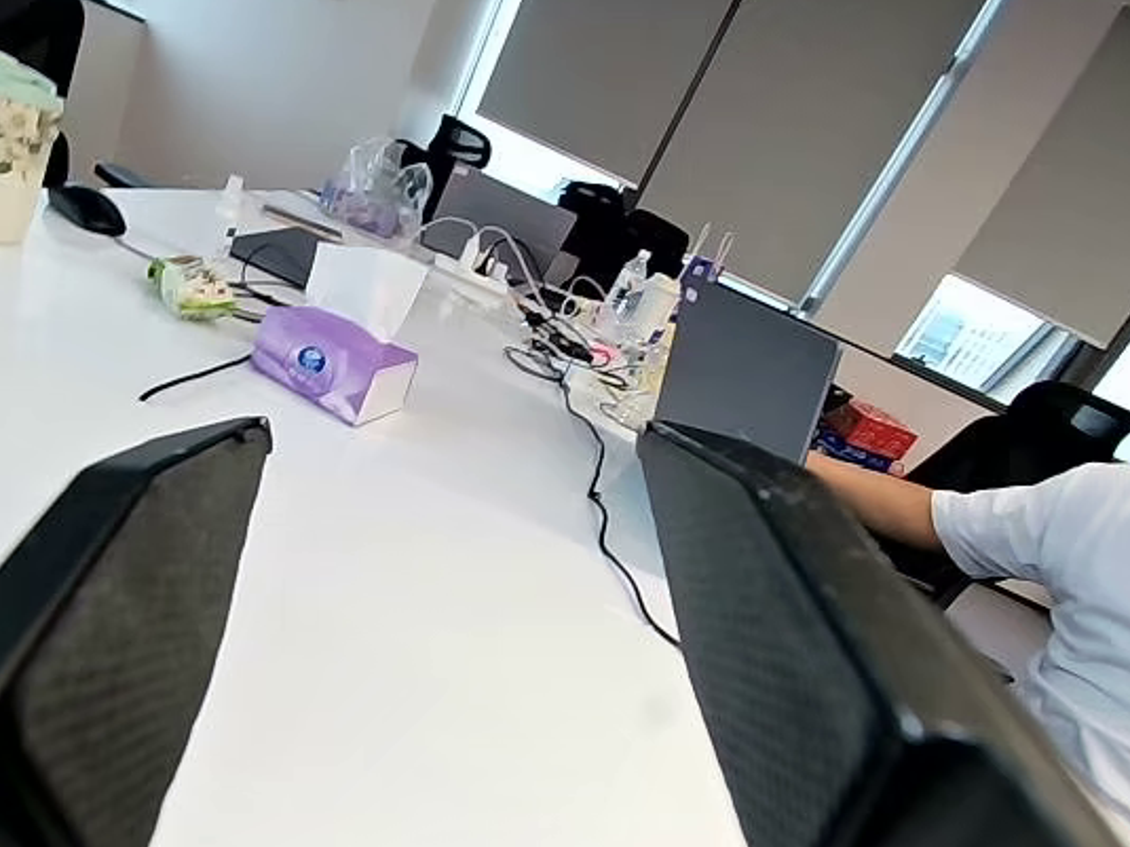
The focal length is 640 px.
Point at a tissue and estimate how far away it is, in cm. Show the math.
Location: (368, 284)
Endpoints: (315, 260), (411, 305)
Span in pixels = sqrt((411 - 315)**2 + (305 - 260)**2) = 106 px
True span ~ 9.9 cm
Depth = focal length * true span / span in pixels = 640 * 9.9 / 106 = 59.8 cm
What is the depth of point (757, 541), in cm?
6.5
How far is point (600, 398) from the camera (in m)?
0.993
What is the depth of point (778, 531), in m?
0.063
